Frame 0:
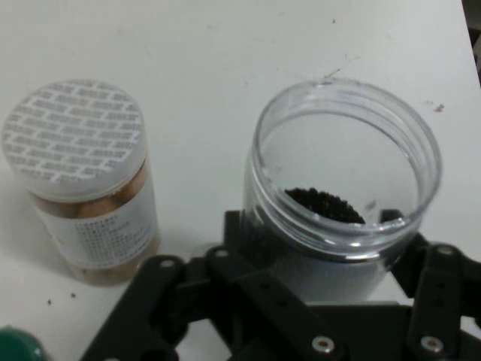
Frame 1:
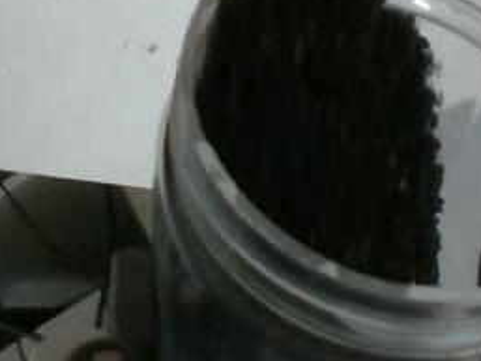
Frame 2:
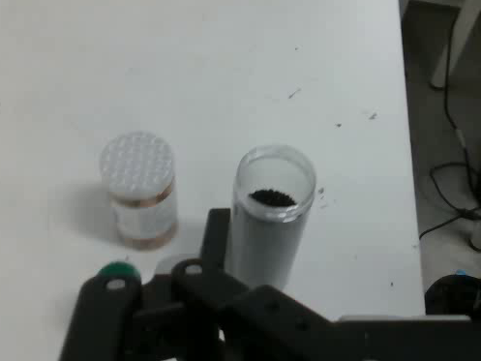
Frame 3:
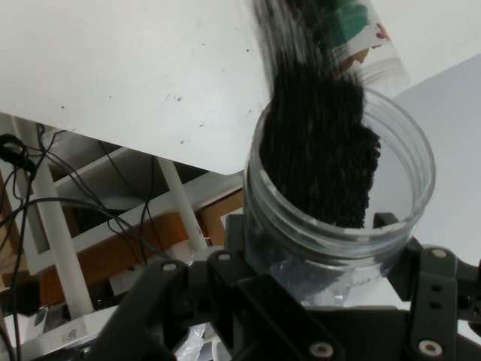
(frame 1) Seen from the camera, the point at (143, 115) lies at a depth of 587 mm.
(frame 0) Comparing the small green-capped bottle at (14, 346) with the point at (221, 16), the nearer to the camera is the small green-capped bottle at (14, 346).
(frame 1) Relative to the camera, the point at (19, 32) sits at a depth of 448 mm.
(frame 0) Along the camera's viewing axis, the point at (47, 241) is 308 mm out.
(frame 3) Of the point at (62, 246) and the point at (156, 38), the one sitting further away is the point at (62, 246).
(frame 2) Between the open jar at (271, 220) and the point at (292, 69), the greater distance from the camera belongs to the point at (292, 69).
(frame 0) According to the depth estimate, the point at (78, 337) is 275 mm from the camera.
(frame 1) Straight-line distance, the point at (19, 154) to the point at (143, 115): 71 mm.
